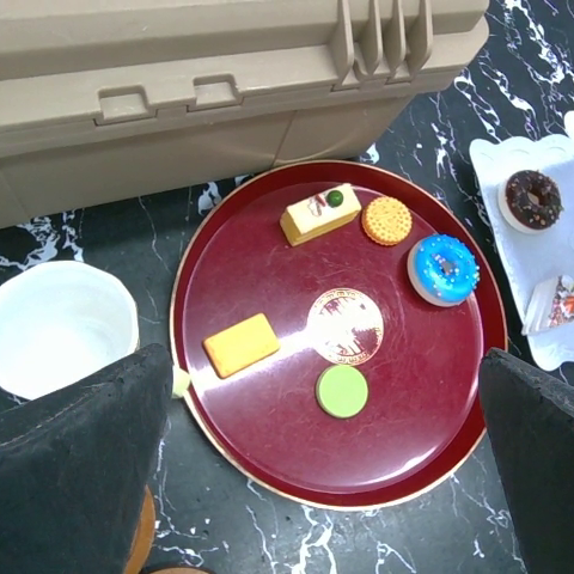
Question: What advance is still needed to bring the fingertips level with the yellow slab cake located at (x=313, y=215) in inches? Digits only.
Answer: 9.8

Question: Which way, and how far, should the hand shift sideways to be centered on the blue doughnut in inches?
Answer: right 4.2

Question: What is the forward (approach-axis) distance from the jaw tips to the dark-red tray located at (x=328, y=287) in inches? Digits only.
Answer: 8.6

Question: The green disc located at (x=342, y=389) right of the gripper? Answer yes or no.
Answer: yes

